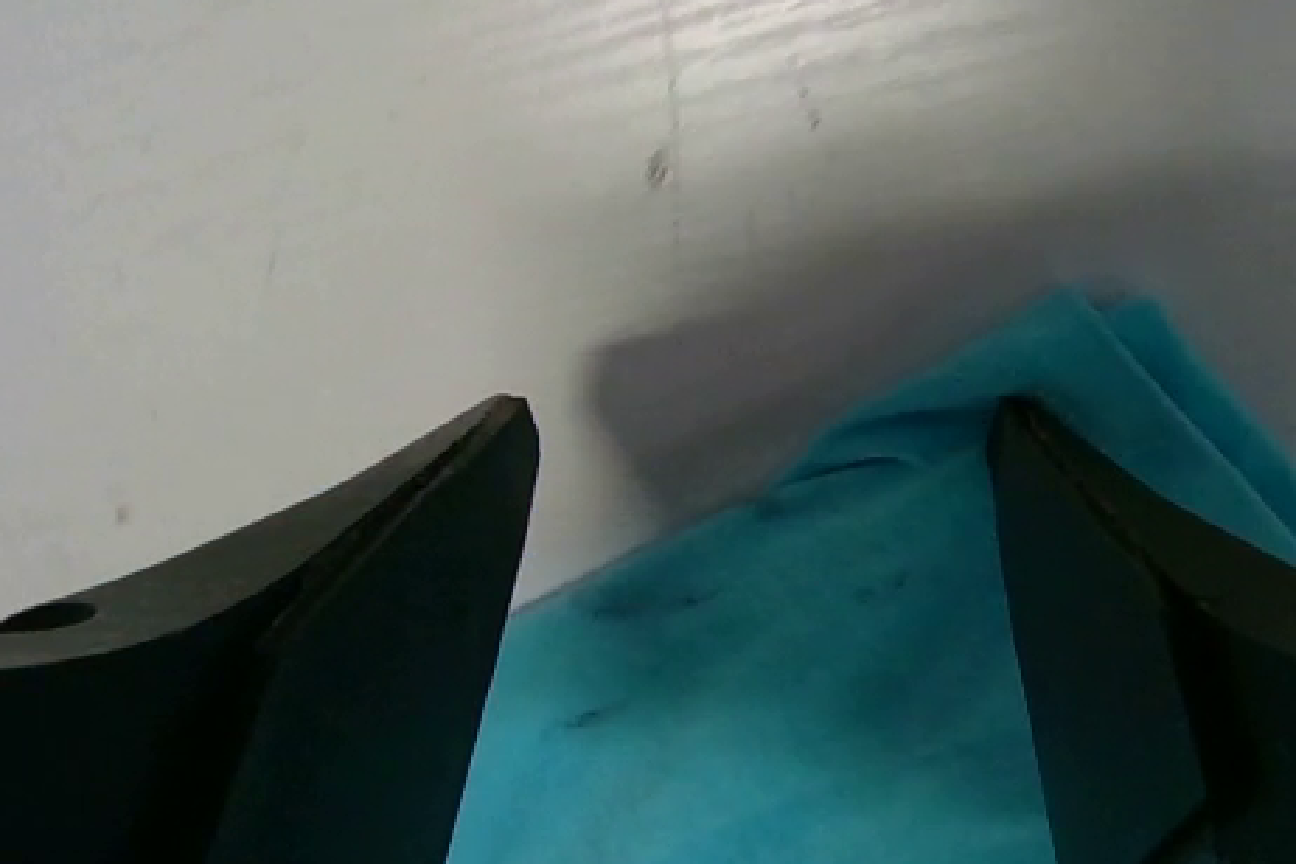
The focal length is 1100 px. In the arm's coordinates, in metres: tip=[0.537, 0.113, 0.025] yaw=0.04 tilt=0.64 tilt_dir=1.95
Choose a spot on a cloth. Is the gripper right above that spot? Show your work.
Cloth: pixel (756, 744)
Going straight down, the gripper lands at: (778, 406)
Error right in the image ~ -0.002 m
Error up in the image ~ -0.056 m
Image right, in the arm's axes = (cos(yaw), sin(yaw)) = (cos(0.04), sin(0.04)) = (0.999, 0.040)
Image up, in the arm's axes = (-sin(yaw), cos(yaw)) = (-0.040, 0.999)
Move = error right * image right + error up * image up = -0.002 * (0.999, 0.040) + (-0.056) * (-0.040, 0.999) = (0.000, -0.056) m
Target = tip + move = (0.537, 0.113) + (0.000, -0.056) = (0.537, 0.057) m
Length of the move = sqrt(0.000**2 + (-0.056)**2) = 0.056 m
Lined up (within 0.02 m)? 0.056 >= 0.02, so no
